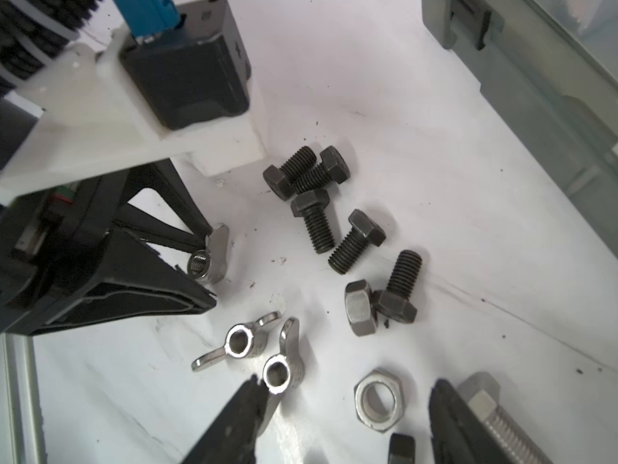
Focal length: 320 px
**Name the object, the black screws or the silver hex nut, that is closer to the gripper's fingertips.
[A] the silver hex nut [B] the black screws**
A

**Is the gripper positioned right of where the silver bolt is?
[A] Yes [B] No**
B

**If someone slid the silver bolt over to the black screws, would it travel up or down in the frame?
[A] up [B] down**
A

